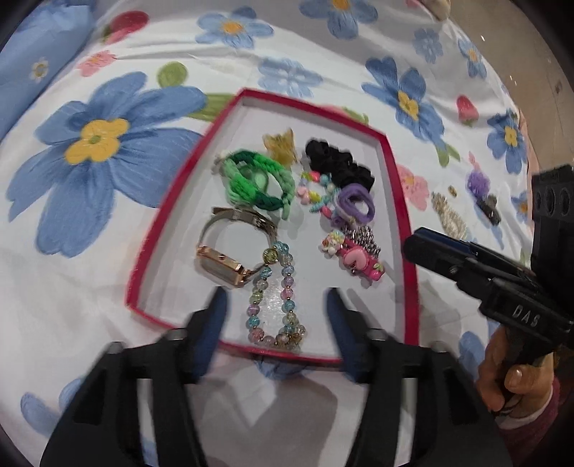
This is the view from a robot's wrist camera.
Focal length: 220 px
The black scrunchie @ [337, 163] and the gold watch @ [224, 262] sit about 6 in from each other.
Between the gold watch @ [224, 262] and the black scrunchie @ [337, 163], the one more in the foreground is the gold watch.
The camera sees the red-rimmed white tray @ [403, 216] at a depth of 8 in.
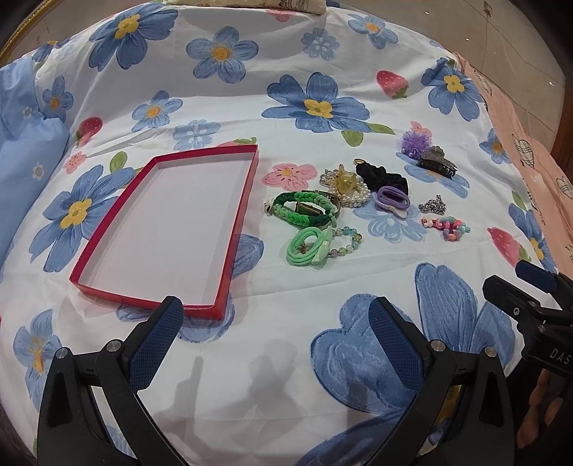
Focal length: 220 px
The floral sheet @ [294, 57] and the point at [233, 272] sit about 23 in from each other.
Between the point at [192, 413] and the floral sheet @ [294, 57], the one more in the foreground is the point at [192, 413].
The camera sees the point at [341, 125] at a depth of 18 in.
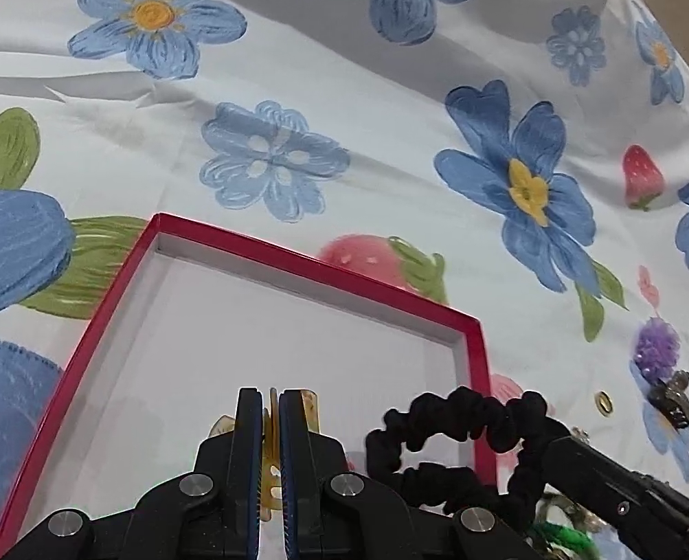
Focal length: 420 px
The black scrunchie @ [459, 414] and the point at [503, 141] sit about 16 in from each other.
Between the point at [503, 141] and the red-rimmed shallow box @ [477, 366], the one more in the foreground is the red-rimmed shallow box @ [477, 366].
The camera sees the point at [202, 311] at a depth of 9 in.
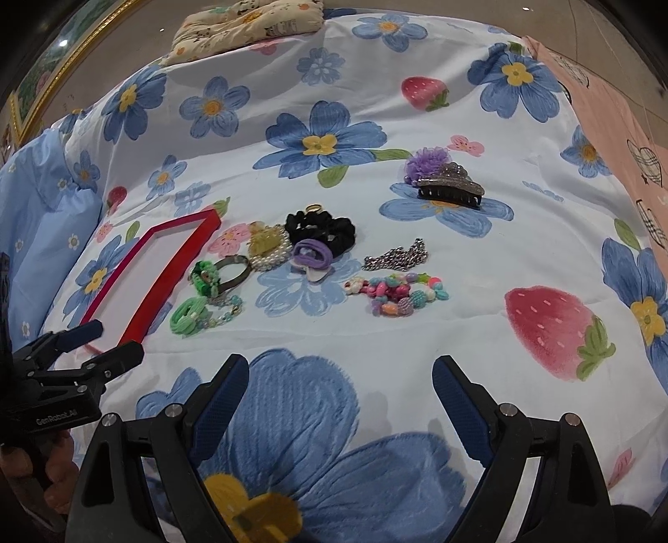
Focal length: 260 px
The point at [127, 205] and the purple pompom @ [426, 161] sit about 31 in from each other.
Between the purple pompom @ [426, 161] and the point at [138, 174], the one more in the foreground is the purple pompom @ [426, 161].
The camera sees the point at [127, 205] at a depth of 21 in.
